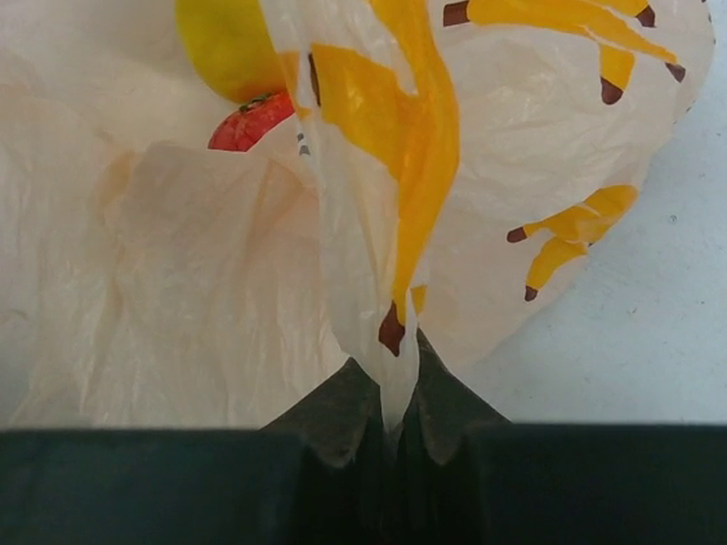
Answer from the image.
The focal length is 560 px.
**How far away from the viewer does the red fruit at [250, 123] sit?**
21.5 cm

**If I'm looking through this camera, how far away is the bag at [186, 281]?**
23.6 cm

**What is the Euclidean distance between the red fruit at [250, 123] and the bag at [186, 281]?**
7.0 cm

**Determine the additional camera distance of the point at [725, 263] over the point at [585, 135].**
7.1 cm

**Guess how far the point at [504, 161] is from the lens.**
15.1 cm

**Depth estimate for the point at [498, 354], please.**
24.1 cm

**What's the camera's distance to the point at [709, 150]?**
22.4 cm

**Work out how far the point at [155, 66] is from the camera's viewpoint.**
28.2 cm

